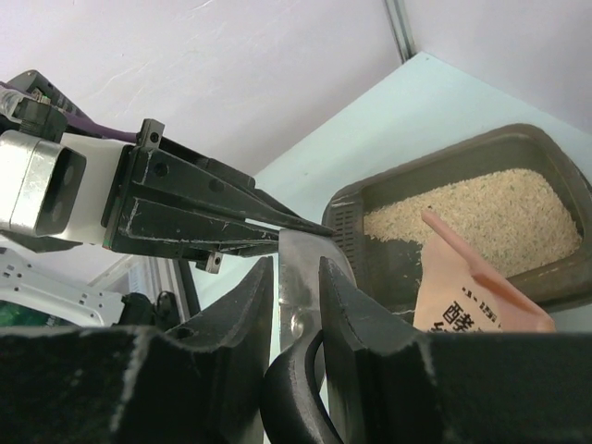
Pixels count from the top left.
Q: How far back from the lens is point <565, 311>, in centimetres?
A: Approximately 43.3 centimetres.
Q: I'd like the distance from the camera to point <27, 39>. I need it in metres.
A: Approximately 0.575 metres.
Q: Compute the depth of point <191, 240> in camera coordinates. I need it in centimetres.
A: Approximately 21.6 centimetres.
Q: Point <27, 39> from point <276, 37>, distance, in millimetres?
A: Approximately 426 millimetres.
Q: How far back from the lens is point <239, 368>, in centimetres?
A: Approximately 7.1 centimetres.
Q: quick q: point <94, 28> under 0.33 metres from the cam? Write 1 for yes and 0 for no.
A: 0
